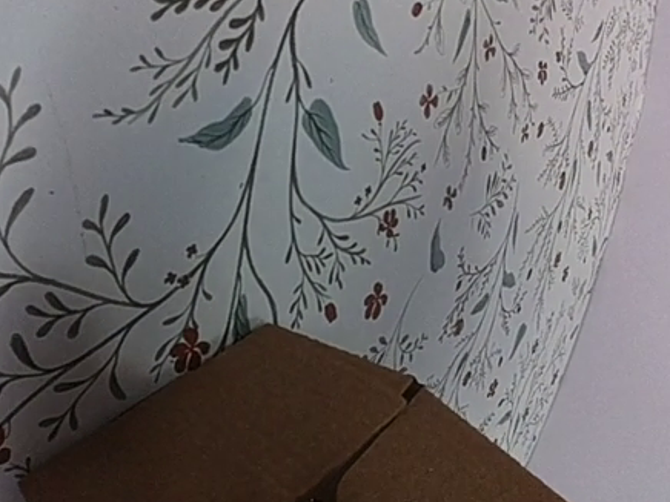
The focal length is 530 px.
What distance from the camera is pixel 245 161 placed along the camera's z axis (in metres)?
0.161

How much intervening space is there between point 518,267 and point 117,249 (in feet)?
0.946

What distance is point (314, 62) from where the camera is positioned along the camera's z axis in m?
0.171

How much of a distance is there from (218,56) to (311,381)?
9.9 centimetres

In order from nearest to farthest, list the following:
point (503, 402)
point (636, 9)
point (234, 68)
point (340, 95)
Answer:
point (234, 68) → point (340, 95) → point (503, 402) → point (636, 9)

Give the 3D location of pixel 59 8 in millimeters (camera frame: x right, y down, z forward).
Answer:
(-67, -59, 106)

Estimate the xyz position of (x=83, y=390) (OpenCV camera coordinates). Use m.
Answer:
(-0.073, 0.041, 0.138)

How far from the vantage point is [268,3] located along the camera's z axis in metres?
0.150

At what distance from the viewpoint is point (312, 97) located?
0.175 m

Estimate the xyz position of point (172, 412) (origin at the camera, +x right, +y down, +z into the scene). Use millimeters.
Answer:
(-48, 48, 146)

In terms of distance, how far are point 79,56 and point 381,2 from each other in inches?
4.70

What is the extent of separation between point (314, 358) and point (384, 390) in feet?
0.089

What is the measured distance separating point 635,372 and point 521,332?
0.231 m

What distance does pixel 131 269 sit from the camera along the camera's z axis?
5.57 inches

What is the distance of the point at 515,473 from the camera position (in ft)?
0.382

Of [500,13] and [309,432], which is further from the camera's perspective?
[500,13]

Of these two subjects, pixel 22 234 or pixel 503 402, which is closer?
pixel 22 234

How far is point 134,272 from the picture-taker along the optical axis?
14.2 cm

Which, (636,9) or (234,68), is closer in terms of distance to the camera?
(234,68)

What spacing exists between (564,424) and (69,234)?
582 mm

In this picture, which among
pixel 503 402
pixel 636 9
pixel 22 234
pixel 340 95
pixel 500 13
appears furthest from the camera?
pixel 636 9

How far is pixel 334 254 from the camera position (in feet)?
0.670

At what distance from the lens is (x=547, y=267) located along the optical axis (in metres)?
0.405
